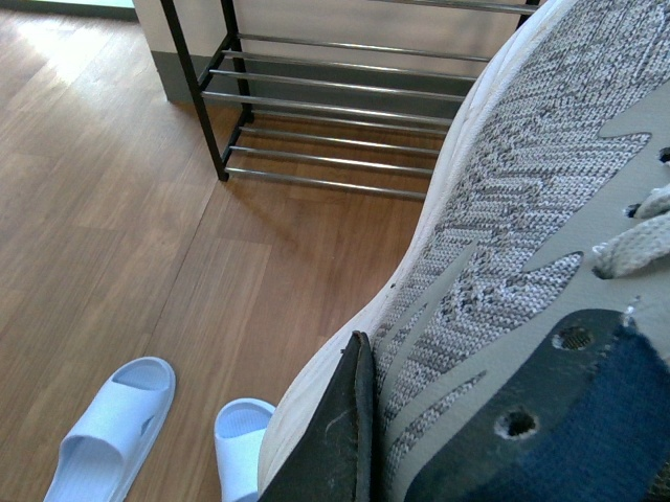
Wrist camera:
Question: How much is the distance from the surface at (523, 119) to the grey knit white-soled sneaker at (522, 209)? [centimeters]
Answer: 3.7 cm

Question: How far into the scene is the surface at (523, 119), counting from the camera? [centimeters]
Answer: 10.8 cm

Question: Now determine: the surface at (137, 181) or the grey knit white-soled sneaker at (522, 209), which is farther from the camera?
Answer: The surface at (137, 181)

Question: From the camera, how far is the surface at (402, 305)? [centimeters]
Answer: 9.7 cm

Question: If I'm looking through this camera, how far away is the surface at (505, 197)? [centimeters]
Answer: 9.3 cm

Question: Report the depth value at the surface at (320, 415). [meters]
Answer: 0.071 m

